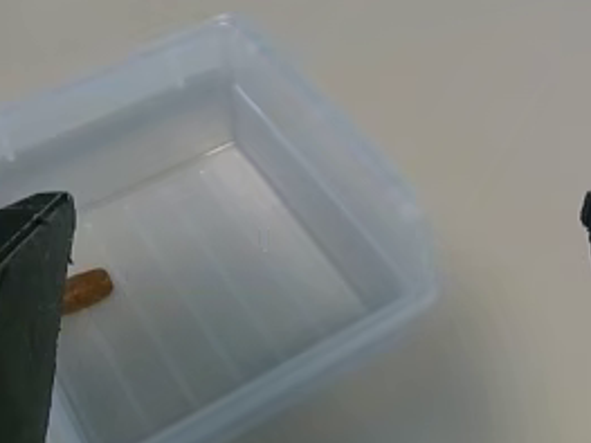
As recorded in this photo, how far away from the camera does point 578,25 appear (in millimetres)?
323

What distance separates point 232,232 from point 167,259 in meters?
0.021

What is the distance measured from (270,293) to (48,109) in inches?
3.45

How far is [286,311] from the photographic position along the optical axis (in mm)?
246

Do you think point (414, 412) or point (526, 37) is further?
point (526, 37)

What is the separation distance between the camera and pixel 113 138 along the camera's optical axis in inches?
10.82

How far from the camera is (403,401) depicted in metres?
0.229

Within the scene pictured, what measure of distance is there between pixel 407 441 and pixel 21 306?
0.140 metres

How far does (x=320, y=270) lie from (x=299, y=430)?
1.94 inches

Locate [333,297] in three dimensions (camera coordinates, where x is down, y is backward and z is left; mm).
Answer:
(21, -249, -10)

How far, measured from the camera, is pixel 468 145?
0.932 feet

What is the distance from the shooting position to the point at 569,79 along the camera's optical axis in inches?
11.95

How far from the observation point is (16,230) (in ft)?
0.354

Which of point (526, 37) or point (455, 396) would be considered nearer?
point (455, 396)

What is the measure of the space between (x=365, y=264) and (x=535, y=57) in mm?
112

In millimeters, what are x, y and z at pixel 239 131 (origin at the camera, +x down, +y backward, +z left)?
(-29, -287, 19)

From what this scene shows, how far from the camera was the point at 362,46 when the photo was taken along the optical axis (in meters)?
0.320

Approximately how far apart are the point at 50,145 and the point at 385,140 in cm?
10.5

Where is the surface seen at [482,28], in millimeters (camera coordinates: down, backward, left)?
(-71, -325, -68)

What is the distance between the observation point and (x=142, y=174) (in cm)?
28.0
